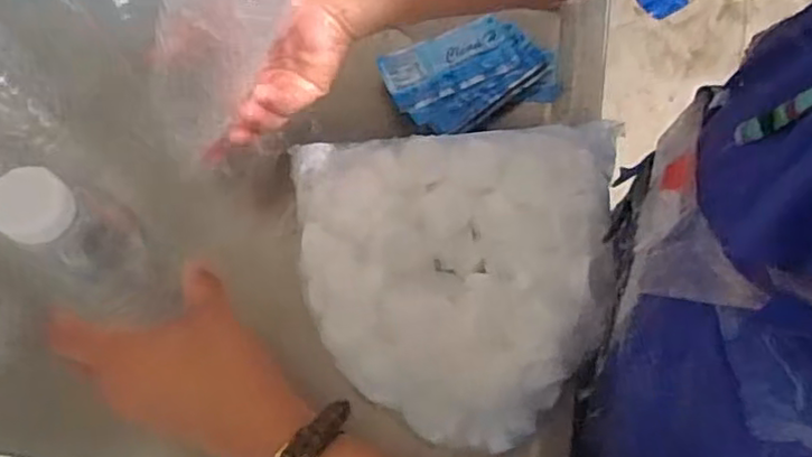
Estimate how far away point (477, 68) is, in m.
0.553
